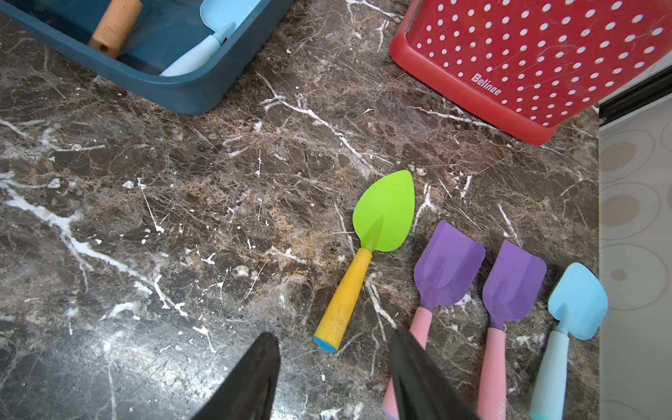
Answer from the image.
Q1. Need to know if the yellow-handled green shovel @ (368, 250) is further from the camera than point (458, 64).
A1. no

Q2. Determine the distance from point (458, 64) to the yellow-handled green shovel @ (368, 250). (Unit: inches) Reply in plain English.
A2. That's roughly 10.4 inches.

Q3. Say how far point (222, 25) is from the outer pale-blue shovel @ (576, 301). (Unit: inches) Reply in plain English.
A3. Close to 22.5 inches.

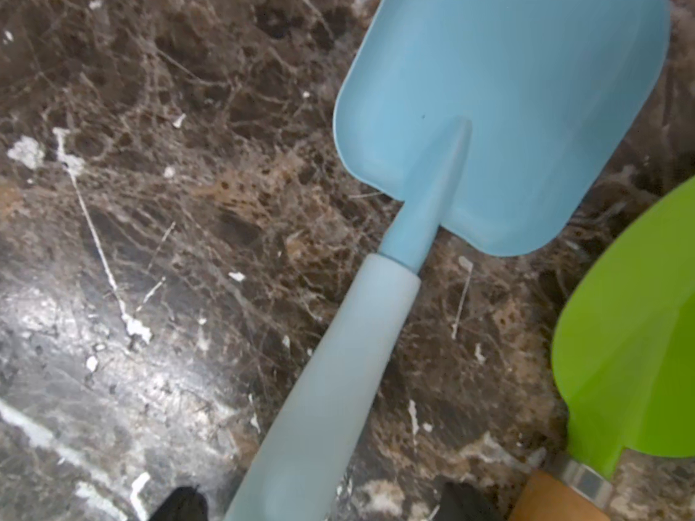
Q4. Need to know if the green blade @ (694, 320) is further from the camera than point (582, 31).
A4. yes

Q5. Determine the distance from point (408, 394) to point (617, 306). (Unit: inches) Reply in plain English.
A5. That's roughly 2.7 inches.

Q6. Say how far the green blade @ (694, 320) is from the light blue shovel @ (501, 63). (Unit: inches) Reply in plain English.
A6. Close to 3.8 inches.

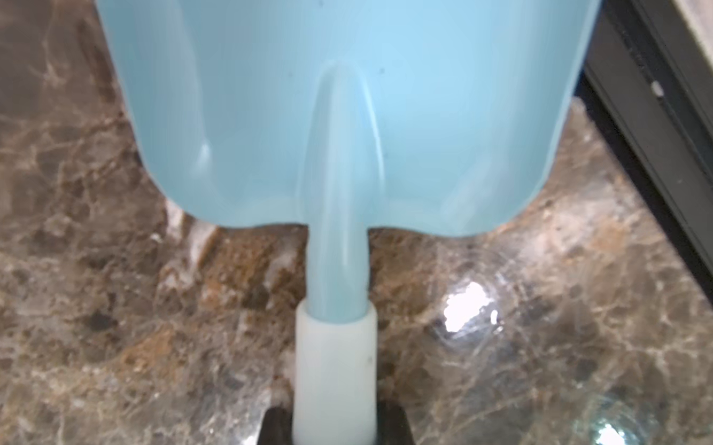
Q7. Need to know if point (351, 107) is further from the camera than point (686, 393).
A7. no

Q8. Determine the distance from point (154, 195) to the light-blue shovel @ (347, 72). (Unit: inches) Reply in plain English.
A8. That's roughly 2.1 inches.

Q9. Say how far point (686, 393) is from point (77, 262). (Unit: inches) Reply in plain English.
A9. Close to 6.3 inches.

